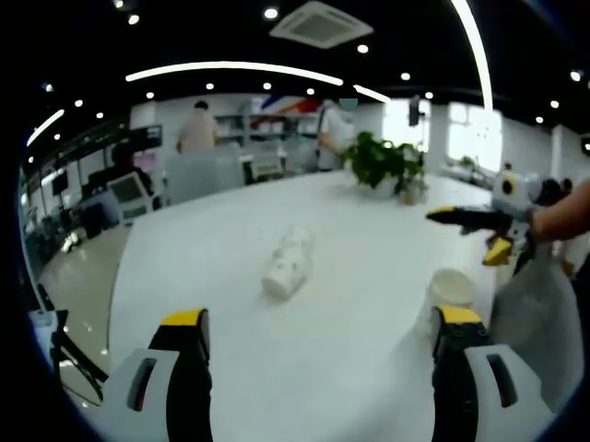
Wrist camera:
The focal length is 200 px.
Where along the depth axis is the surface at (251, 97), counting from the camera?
437.5 cm
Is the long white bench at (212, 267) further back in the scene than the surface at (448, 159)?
no
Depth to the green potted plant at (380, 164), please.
77.4 cm
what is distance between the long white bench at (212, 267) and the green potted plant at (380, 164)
72.8 cm
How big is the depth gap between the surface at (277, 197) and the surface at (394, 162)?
11.9 cm
